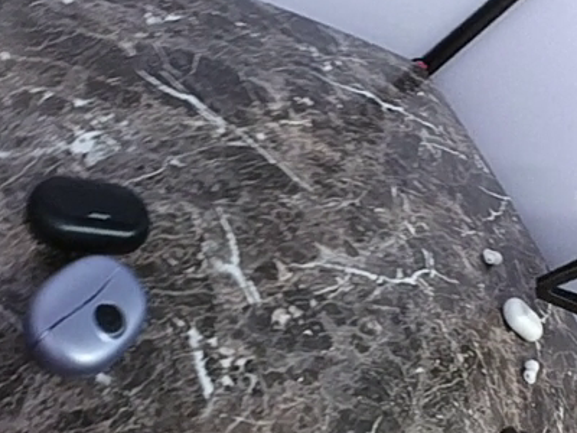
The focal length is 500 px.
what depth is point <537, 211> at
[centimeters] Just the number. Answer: 81.7
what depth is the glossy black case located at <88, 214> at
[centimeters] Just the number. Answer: 22.8
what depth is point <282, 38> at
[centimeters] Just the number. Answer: 53.5
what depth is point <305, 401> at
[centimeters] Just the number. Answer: 28.0
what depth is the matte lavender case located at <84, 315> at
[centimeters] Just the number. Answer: 19.5
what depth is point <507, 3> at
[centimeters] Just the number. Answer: 81.0
